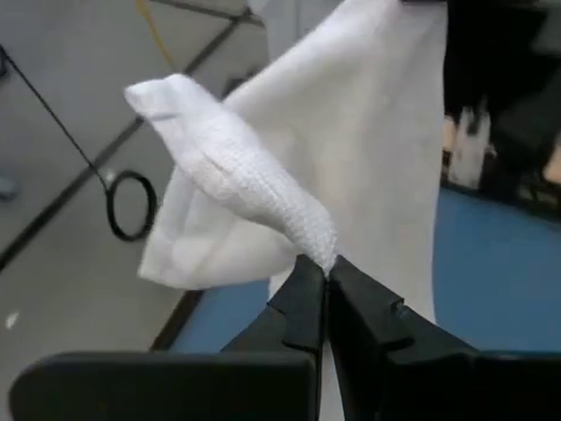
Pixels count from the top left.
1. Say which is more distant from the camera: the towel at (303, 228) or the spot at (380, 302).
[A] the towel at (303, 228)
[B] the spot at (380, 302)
[A]
